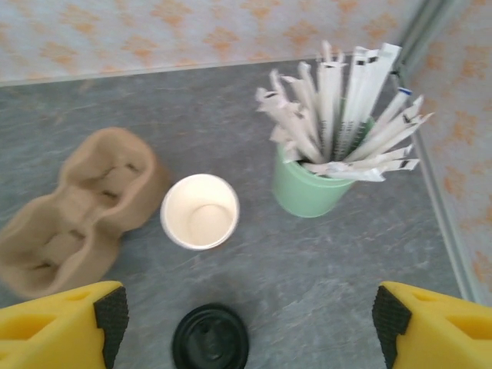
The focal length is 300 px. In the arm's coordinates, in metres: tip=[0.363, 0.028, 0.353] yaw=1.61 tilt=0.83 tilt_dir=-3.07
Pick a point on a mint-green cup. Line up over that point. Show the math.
Mint-green cup: at (308, 195)
Spot straight below the gripper: (257, 299)
Gap right in the picture ≈ 0.063 m
Gap up in the picture ≈ 0.116 m
Picture right, in the arm's axes = (cos(yaw), sin(yaw)) = (cos(1.61), sin(1.61)) = (-0.039, 0.999)
Picture up, in the arm's axes = (-sin(yaw), cos(yaw)) = (-0.999, -0.039)
Move = gap right × picture right + gap up × picture up = 0.063 × (-0.039, 0.999) + 0.116 × (-0.999, -0.039) = (-0.118, 0.058) m
New position = tip + move = (0.363, 0.028) + (-0.118, 0.058) = (0.245, 0.086) m
Length of the move = √((-0.118)² + 0.058²) = 0.131 m
Lined up already (within 0.02 m)? 0.131 ≥ 0.02, so no
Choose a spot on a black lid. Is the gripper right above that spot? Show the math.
Black lid: at (211, 336)
Spot straight below the gripper: (257, 299)
Gap right in the picture ≈ -0.056 m
Gap up in the picture ≈ -0.042 m
Picture right, in the arm's axes = (cos(yaw), sin(yaw)) = (cos(1.61), sin(1.61)) = (-0.039, 0.999)
Picture up, in the arm's axes = (-sin(yaw), cos(yaw)) = (-0.999, -0.039)
Move = gap right × picture right + gap up × picture up = -0.056 × (-0.039, 0.999) + (-0.042) × (-0.999, -0.039) = (0.044, -0.054) m
New position = tip + move = (0.363, 0.028) + (0.044, -0.054) = (0.407, -0.026) m
Length of the move = √(0.044² + (-0.054)²) = 0.070 m
Lined up (within 0.02 m)? 0.070 ≥ 0.02, so no
